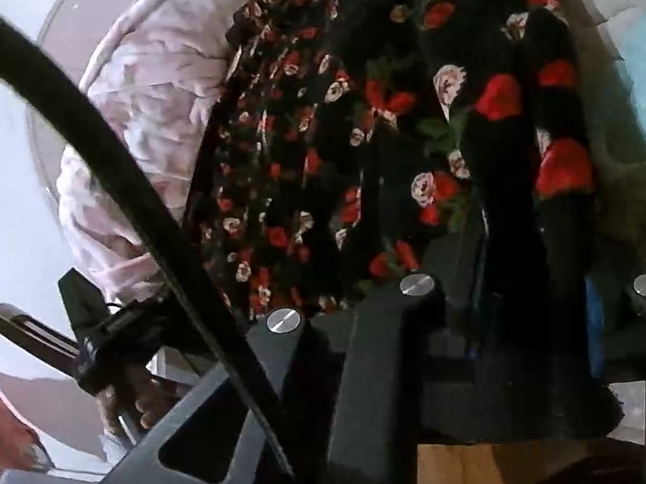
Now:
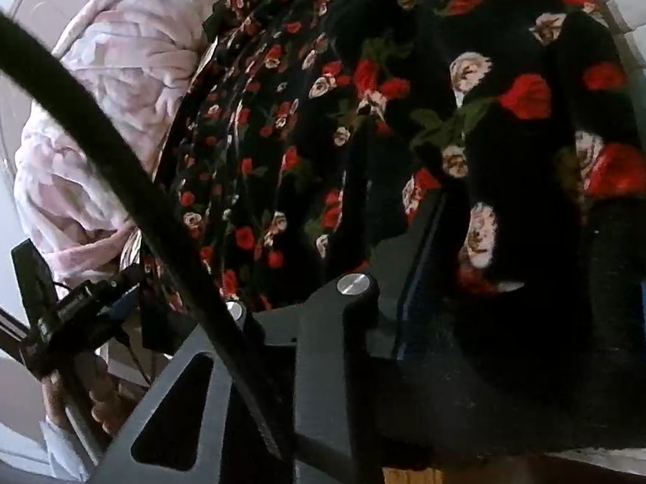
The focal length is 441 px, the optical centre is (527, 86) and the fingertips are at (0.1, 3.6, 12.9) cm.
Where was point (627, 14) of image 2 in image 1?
[600, 5]
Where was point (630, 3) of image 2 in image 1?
out of view
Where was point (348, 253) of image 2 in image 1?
[367, 245]
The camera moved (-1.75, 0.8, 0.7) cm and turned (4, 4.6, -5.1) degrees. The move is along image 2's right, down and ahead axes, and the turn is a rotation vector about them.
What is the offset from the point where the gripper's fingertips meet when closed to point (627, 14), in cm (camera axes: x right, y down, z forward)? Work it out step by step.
In image 1: (600, 5)
Lens distortion: small
With the camera's turn undone = (600, 5) rotated by (-4, -4.6, 5.1) degrees = (569, 42)
Disparity in x = 569 - 627 = -58 px
Pixels from centre = 569 - 527 = 42 px
Depth = (focal length * move right - pixels from centre * move ahead) / disparity = (441 * (-1.75) - 42 * 0.7) / (-58) = (-771.75 - 29.4) / (-58) = -801.15 / (-58) = 13.8 cm
Right of the camera = (x - centre x) * depth / focal length = (627 - 527) * 13.8 / 441 = 3.1 cm
Down from the camera = (y - centre y) * depth / focal length = (14 - 86) * 13.8 / 441 = -2.3 cm
From the fingertips = (right, down, depth) - fingertips = (3.1, -2.3, 13.8) - (0.1, 3.6, 12.9) = (3.0, -5.9, 0.9) cm
If I closed now, would that point be between the fingertips? no
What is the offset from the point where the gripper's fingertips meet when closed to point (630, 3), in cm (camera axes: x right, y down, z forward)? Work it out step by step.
In image 1: out of view, so can't triangulate
Estimated depth: about 13.8 cm
Right of the camera: about 3.4 cm
Down from the camera: about -2.7 cm
From the fingertips = (right, down, depth) - fingertips = (3.4, -2.7, 13.8) - (0.1, 3.6, 12.9) = (3.3, -6.3, 0.9) cm
If I closed now, would that point be between the fingertips? no
